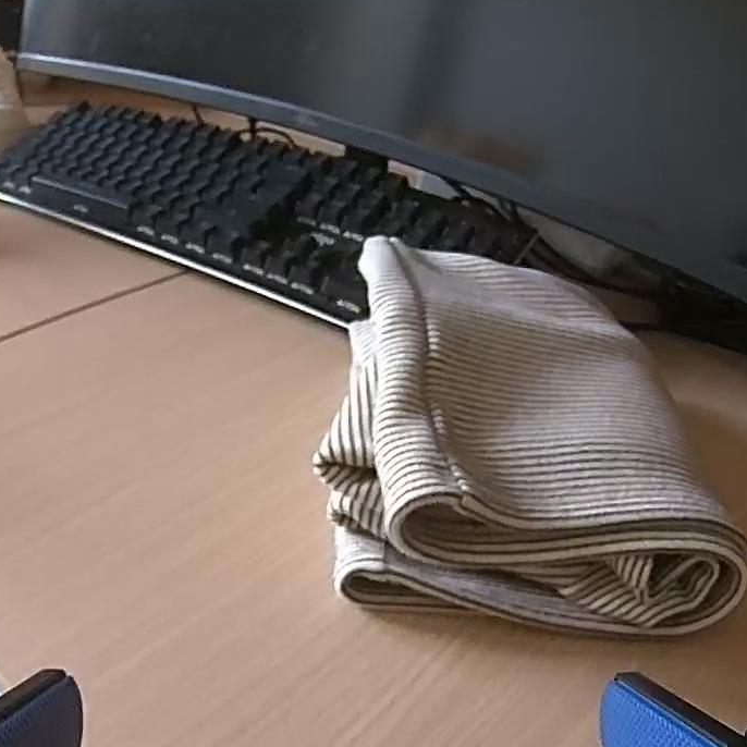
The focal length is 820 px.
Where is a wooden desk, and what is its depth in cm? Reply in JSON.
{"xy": [118, 461], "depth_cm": 34.6}
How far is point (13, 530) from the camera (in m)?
0.305
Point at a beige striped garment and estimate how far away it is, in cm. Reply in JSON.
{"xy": [510, 439], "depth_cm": 29.4}
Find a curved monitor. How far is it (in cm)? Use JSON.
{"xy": [488, 3], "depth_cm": 38.3}
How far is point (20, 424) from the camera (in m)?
0.358
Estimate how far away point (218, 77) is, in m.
0.516
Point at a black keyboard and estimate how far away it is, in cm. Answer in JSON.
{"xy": [227, 199], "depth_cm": 49.6}
